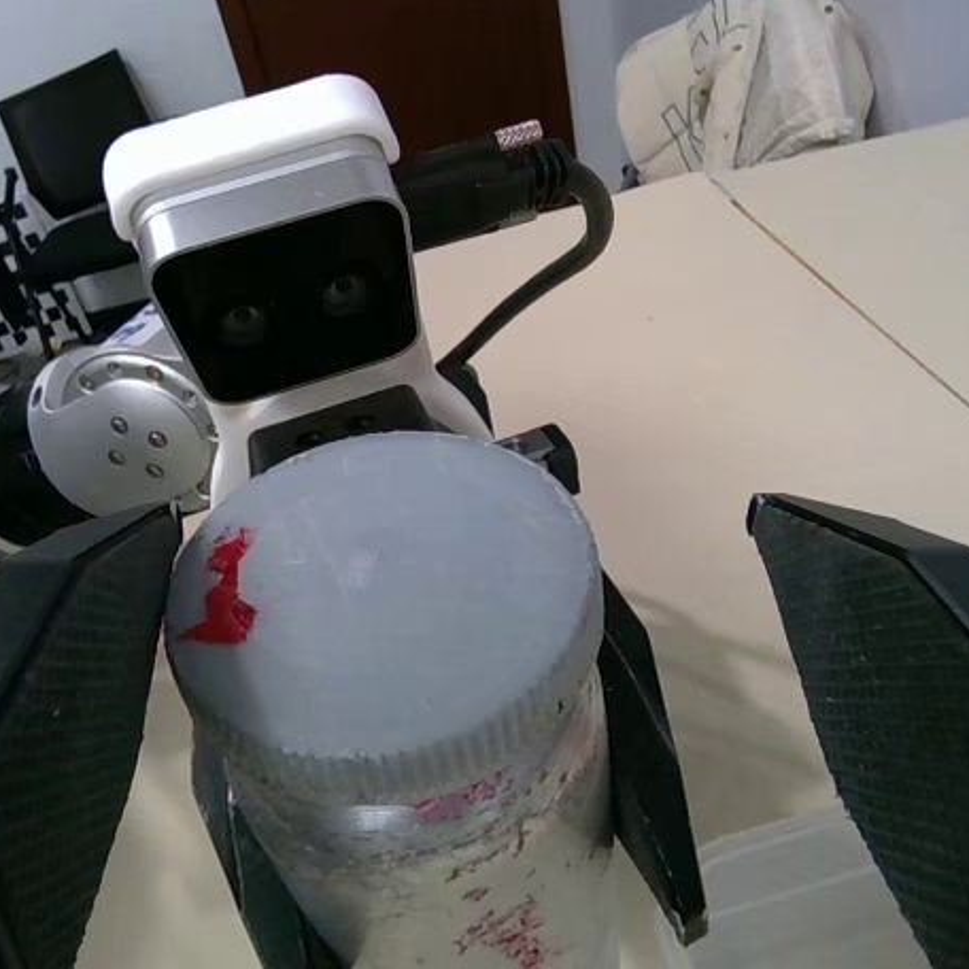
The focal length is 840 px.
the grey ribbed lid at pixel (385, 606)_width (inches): 1.8
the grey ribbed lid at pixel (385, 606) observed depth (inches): 3.4
